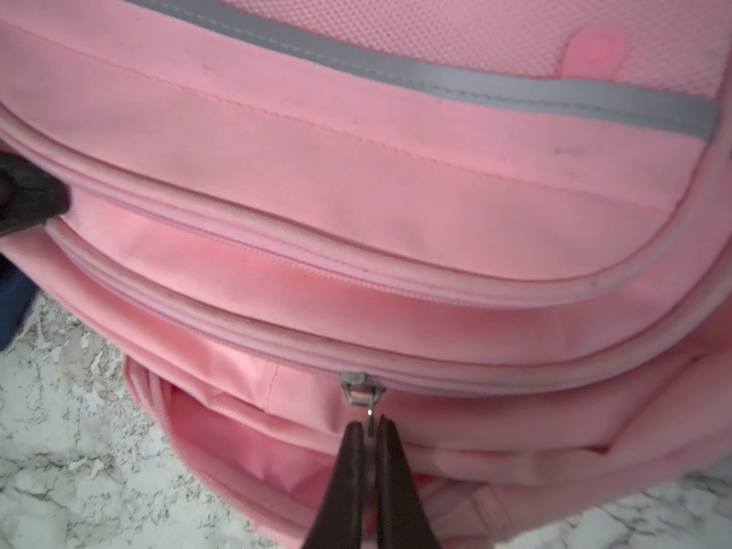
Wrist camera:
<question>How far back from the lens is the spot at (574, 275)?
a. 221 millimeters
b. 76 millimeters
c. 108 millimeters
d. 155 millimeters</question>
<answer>b. 76 millimeters</answer>
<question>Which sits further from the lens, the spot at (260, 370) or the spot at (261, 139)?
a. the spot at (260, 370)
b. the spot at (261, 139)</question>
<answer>a. the spot at (260, 370)</answer>
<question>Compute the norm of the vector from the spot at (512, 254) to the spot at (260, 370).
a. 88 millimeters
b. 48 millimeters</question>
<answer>a. 88 millimeters</answer>
